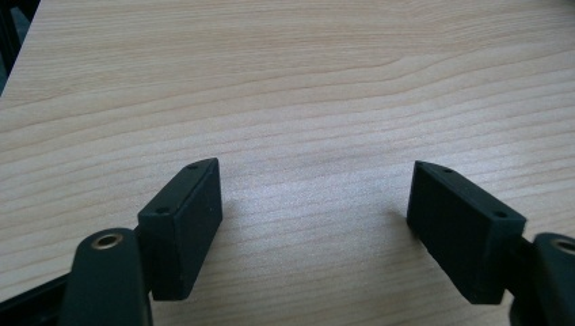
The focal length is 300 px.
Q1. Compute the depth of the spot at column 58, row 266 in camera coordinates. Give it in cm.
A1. Roughly 10.0 cm.

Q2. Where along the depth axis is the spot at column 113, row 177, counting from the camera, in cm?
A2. Its depth is about 11.7 cm.

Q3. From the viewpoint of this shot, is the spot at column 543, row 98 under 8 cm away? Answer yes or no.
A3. No

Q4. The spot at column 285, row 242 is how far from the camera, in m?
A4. It's 0.105 m away.

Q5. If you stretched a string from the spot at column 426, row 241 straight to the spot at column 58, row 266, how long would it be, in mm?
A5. The distance is about 121 mm.

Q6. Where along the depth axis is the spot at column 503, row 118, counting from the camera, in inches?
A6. About 5.2 in.

